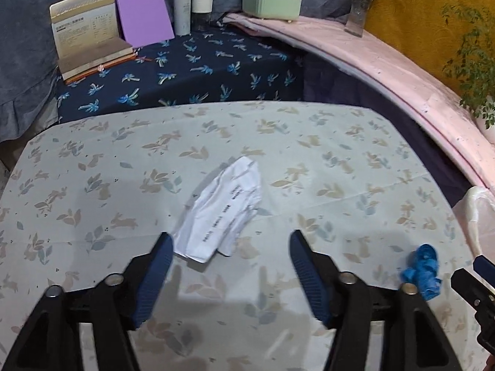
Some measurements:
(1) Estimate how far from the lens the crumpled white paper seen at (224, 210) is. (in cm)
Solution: Roughly 19.4 cm
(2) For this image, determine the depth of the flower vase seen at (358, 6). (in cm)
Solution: Roughly 70.6 cm
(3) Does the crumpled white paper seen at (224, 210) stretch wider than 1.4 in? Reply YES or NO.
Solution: YES
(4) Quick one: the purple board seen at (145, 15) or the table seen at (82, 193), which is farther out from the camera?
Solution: The purple board
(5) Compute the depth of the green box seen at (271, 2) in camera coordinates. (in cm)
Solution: Roughly 60.1 cm
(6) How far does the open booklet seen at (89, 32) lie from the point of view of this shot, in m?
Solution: Roughly 0.482 m
